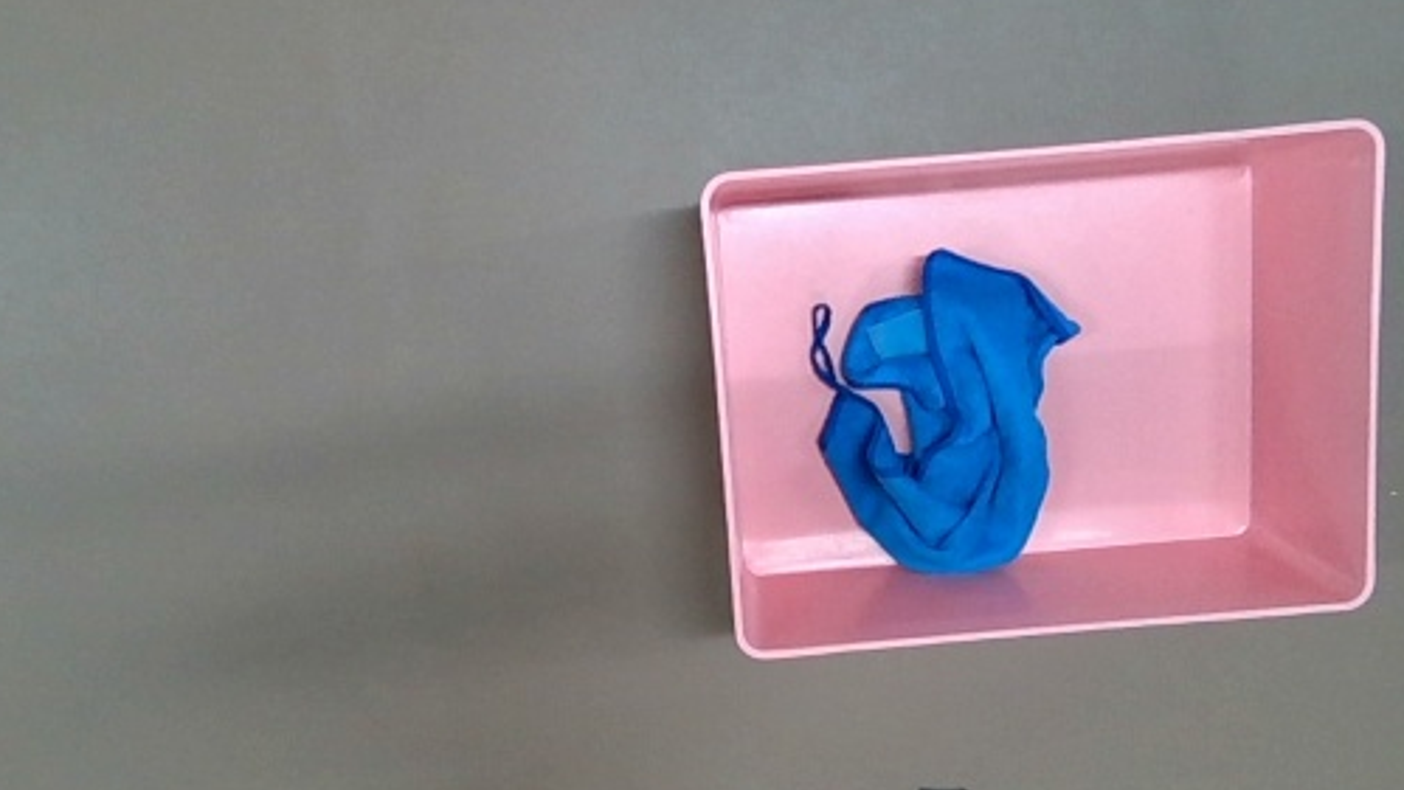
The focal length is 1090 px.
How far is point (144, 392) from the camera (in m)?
0.635
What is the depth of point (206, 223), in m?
0.617
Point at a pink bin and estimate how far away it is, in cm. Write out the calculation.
Location: (1214, 260)
Opposite edges: (721, 417), (1377, 363)
Span in the image = √((1377 − 721)² + (417 − 363)²) = 658 px
Physical span ≈ 33.5 cm
Distance from the camera = focal length × physical span / span in the image = 1090 × 33.5 / 658 = 55.5 cm
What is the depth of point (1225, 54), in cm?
59.1
